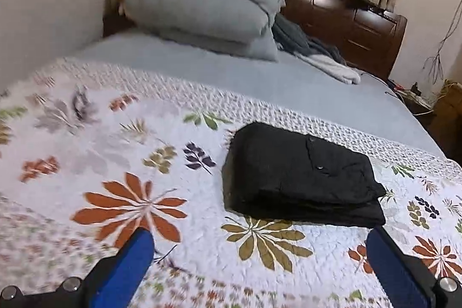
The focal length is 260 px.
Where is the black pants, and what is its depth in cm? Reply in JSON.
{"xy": [303, 175], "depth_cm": 48.4}
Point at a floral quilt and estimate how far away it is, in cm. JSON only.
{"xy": [98, 152], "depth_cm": 42.0}
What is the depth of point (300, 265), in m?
0.373
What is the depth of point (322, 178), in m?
0.489
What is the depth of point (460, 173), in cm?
87.2
